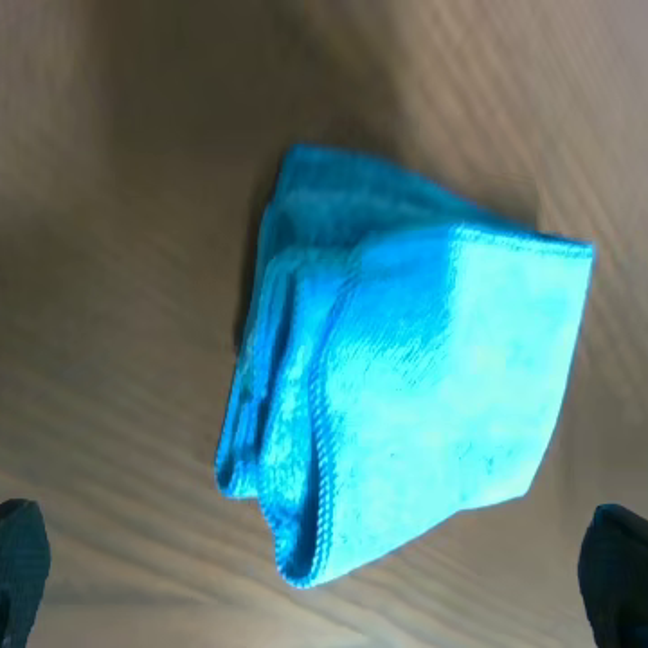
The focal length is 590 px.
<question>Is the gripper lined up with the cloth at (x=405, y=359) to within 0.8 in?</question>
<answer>No</answer>
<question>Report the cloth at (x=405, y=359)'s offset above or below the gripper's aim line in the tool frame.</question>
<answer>Down: 0.023 m</answer>
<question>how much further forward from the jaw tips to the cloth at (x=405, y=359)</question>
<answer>About 0.098 m</answer>
